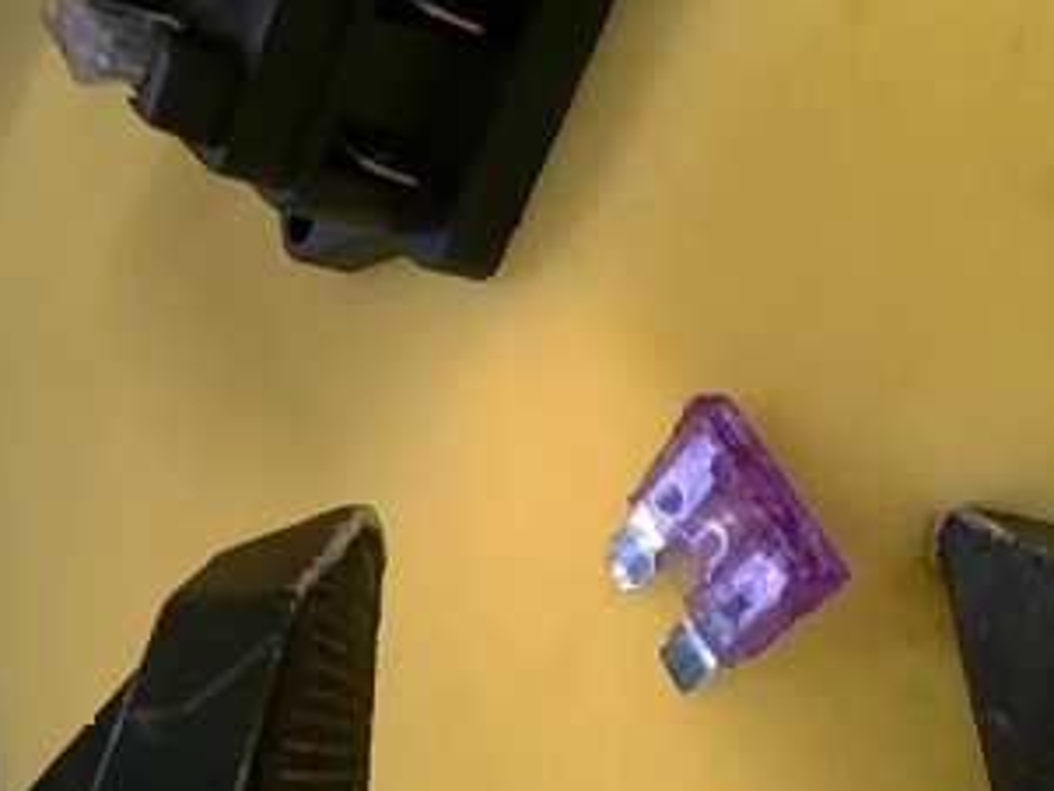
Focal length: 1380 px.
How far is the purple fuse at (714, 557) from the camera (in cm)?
11.2
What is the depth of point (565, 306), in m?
0.13
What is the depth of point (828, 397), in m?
0.10
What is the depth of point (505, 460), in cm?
13.0
